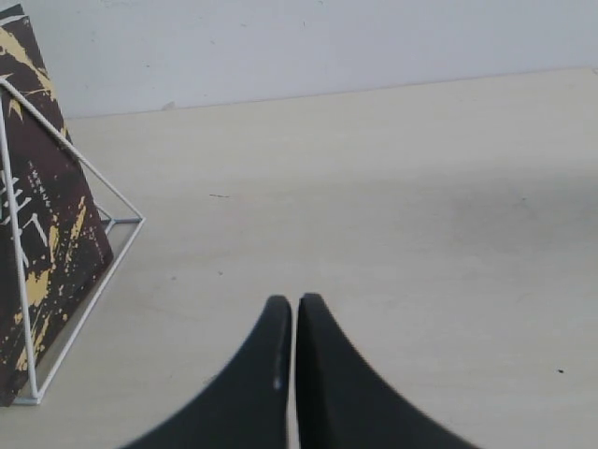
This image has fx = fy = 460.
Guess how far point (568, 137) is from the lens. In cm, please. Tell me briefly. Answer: I'd say 50.0 cm.
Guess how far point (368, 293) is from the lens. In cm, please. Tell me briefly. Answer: I'd say 34.7 cm.
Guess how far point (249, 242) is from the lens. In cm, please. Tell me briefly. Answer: I'd say 41.1 cm.
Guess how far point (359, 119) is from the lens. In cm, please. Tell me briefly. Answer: I'd say 59.0 cm.
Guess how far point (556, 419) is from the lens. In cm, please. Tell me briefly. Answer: I'd say 25.3 cm.
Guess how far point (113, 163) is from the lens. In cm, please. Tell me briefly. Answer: I'd say 56.3 cm.
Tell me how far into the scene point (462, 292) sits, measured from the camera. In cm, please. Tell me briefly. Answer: Around 33.8 cm.
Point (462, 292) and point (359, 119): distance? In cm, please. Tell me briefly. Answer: Roughly 30.9 cm.
